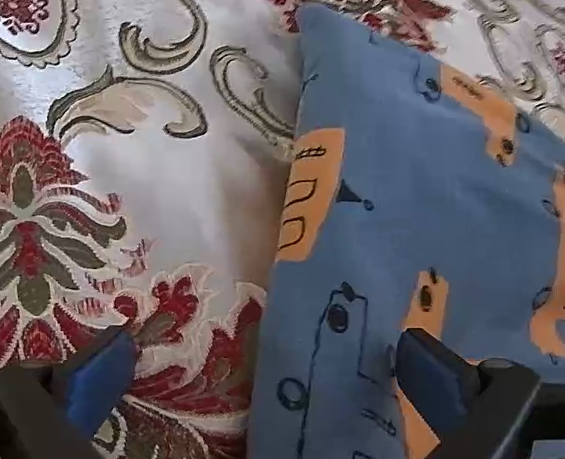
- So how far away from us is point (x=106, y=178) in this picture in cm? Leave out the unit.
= 19.0
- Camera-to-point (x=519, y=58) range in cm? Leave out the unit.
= 35.7
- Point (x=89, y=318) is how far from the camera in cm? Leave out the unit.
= 16.3
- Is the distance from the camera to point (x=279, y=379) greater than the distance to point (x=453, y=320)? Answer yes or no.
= no
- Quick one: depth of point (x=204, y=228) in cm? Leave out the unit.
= 19.3
